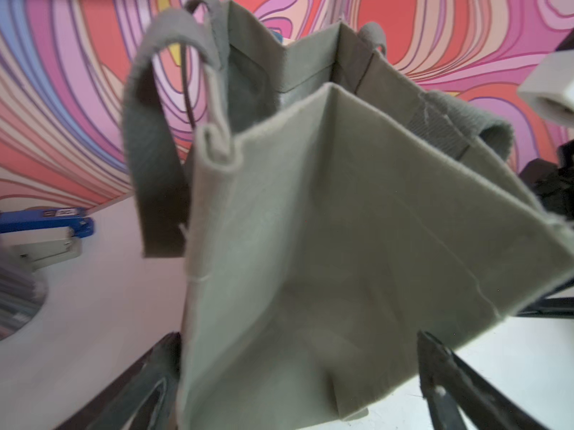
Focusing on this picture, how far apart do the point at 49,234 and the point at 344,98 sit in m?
0.416

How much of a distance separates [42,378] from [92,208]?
262 mm

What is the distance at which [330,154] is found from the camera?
10.7cm

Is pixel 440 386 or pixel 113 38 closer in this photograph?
pixel 440 386

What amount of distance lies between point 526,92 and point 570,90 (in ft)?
0.065

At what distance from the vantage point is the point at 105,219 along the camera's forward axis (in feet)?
1.350

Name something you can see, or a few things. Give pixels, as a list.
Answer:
- green bag (323, 242)

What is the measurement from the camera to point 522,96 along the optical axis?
0.412 feet

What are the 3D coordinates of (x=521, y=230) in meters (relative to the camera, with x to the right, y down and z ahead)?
(0.062, 0.004, 0.061)

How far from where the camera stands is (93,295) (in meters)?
0.320

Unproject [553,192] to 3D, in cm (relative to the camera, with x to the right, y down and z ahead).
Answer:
(19.3, -1.5, 16.5)

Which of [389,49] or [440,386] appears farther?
[389,49]

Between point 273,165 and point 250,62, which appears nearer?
point 273,165

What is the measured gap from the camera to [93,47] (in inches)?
13.86

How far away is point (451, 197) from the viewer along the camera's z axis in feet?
0.242

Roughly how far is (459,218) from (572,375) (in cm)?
45.1

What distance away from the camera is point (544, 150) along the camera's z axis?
0.501 m

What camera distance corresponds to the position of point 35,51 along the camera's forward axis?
313 mm
